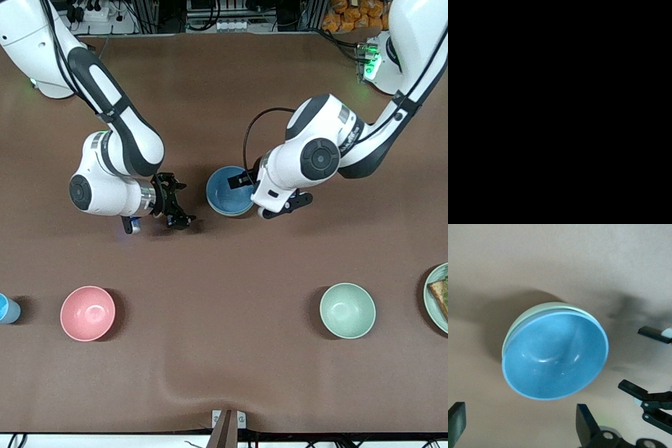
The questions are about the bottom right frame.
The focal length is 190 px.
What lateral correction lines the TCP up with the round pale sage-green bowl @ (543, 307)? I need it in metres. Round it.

right: 0.02 m

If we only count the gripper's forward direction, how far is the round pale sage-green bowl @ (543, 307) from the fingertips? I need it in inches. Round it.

3 in

